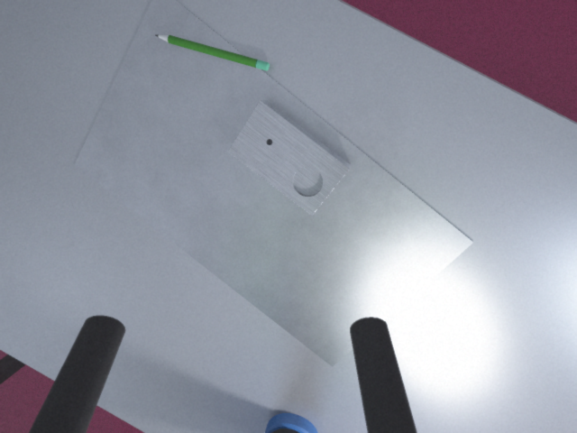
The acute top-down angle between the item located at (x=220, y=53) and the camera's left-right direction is 15 degrees.
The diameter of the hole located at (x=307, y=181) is 4 centimetres.
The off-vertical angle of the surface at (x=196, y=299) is 90 degrees.
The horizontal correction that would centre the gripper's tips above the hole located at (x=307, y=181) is 4 centimetres.
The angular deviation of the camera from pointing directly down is 21 degrees.
